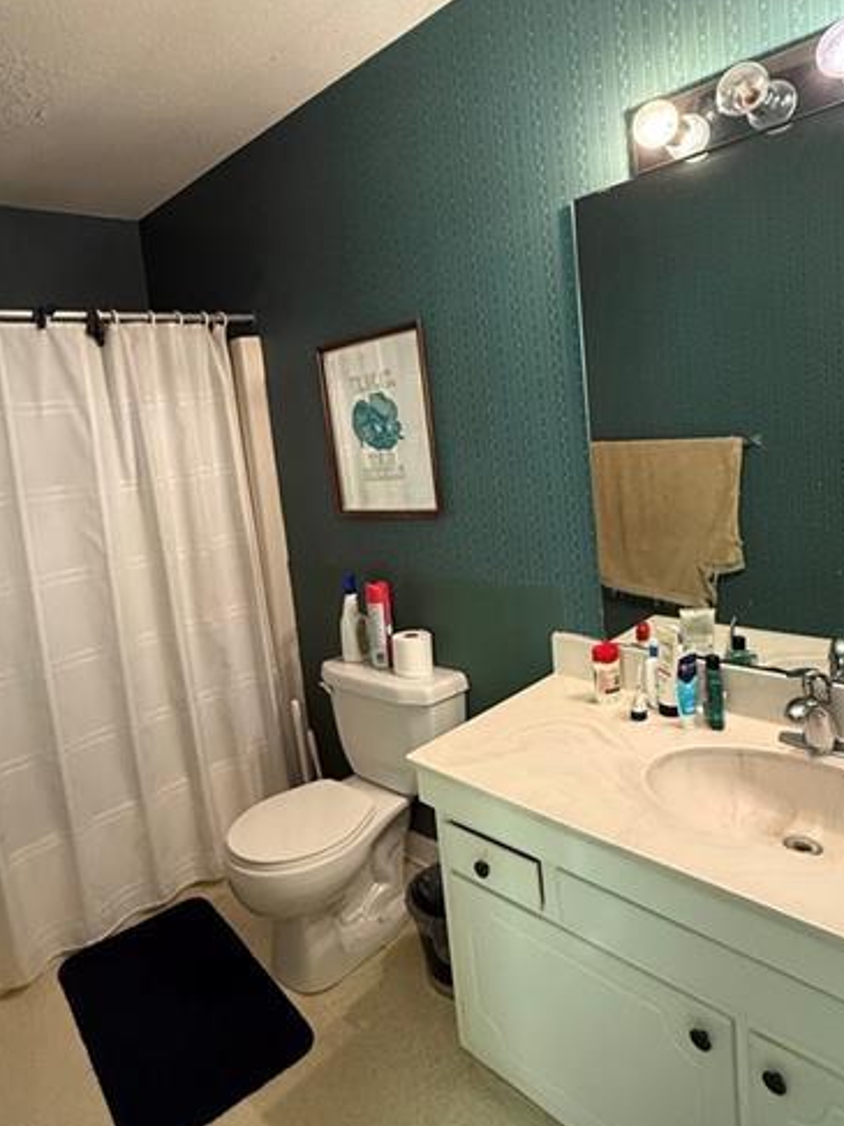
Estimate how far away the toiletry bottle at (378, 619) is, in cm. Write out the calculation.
Endpoints: (377, 580), (381, 669)
Actual size ≈ 26.9 cm
Apparent size = √((381 - 377)² + (669 - 580)²) = 89 px
Focal length ≈ 710 px
Depth = focal length × actual size / apparent size = 710 × 26.9 / 89 = 214.6 cm
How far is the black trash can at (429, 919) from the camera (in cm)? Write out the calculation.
Endpoints: (428, 865), (444, 993)
Actual size ≈ 32.5 cm
Apparent size = √((444 - 428)² + (993 - 865)²) = 129 px
Depth = focal length × actual size / apparent size = 710 × 32.5 / 129 = 178.9 cm
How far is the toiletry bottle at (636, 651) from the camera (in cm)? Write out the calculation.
Endpoints: (639, 620), (642, 691)
Actual size ≈ 15.8 cm
Apparent size = √((642 - 639)² + (691 - 620)²) = 71 px
Depth = focal length × actual size / apparent size = 710 × 15.8 / 71 = 158.0 cm
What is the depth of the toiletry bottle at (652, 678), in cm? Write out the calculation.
Endpoints: (652, 637), (650, 710)
Actual size ≈ 15.7 cm
Apparent size = √((652 - 650)² + (710 - 637)²) = 73 px
Depth = focal length × actual size / apparent size = 710 × 15.7 / 73 = 152.7 cm
